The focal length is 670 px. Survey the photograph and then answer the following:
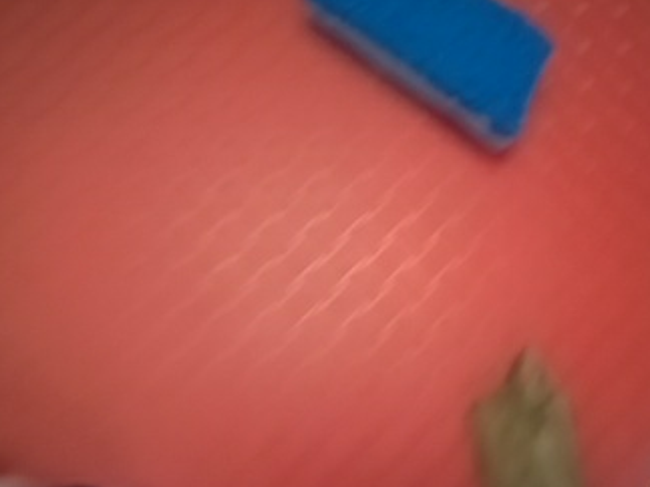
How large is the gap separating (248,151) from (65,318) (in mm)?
66

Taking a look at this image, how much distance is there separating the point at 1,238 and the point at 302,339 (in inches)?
3.42

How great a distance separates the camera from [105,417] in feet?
0.58

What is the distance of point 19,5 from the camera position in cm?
20.3

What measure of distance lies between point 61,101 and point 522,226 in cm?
13.4

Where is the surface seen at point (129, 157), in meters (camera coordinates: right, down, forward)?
(-0.054, -0.024, 0.191)

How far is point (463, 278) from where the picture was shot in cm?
17.9

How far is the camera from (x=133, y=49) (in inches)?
7.80

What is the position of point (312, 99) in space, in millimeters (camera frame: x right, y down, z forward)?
(-4, -41, 192)

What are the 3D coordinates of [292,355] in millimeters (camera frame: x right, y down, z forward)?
(-9, 30, 177)

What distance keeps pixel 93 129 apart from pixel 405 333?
0.340ft

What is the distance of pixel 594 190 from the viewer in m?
0.18

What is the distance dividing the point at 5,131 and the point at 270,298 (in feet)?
0.29

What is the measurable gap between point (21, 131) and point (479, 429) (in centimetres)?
15.1

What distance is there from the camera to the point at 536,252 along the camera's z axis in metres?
0.18

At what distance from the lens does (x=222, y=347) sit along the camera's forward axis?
7.04 inches

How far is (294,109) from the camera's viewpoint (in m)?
0.19

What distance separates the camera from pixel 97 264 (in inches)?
7.28
